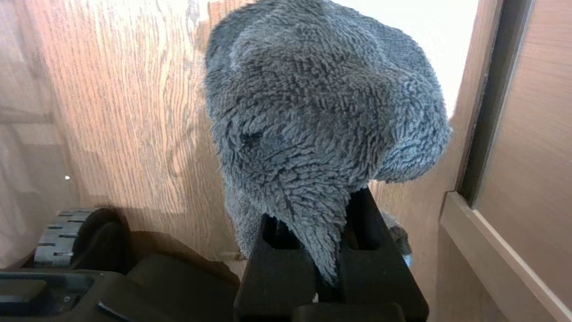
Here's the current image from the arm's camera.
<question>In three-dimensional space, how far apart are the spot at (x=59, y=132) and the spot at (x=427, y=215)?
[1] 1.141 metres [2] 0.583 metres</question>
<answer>[2]</answer>
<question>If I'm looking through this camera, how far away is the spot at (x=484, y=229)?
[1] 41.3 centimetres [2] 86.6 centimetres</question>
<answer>[1]</answer>
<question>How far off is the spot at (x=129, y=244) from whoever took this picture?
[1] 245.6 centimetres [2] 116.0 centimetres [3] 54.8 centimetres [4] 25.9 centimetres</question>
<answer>[3]</answer>
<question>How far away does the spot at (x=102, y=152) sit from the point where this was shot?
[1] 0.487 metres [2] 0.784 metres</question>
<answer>[1]</answer>
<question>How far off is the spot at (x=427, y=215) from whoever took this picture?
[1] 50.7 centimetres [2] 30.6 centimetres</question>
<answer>[1]</answer>
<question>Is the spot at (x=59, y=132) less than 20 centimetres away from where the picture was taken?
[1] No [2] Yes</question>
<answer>[1]</answer>
